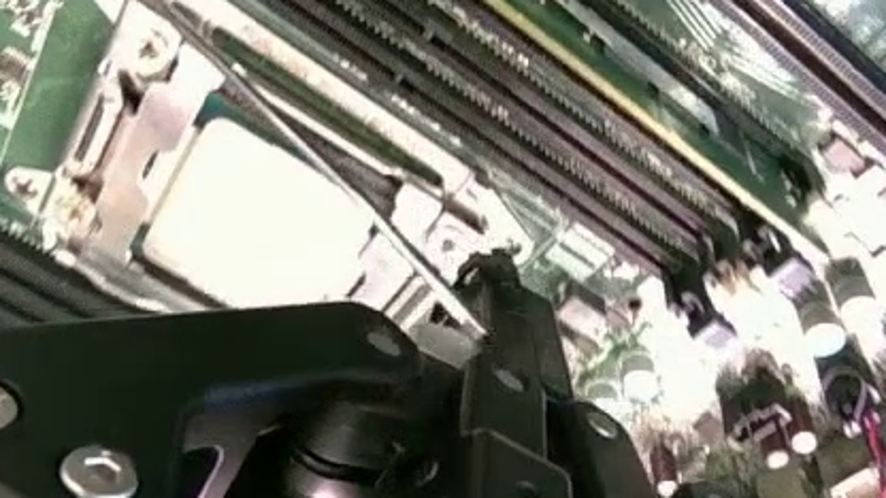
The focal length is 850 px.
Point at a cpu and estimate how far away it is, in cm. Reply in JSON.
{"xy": [263, 207], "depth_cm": 17.8}
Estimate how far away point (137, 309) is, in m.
0.210
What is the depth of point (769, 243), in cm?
16.2
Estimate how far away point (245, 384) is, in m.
0.096
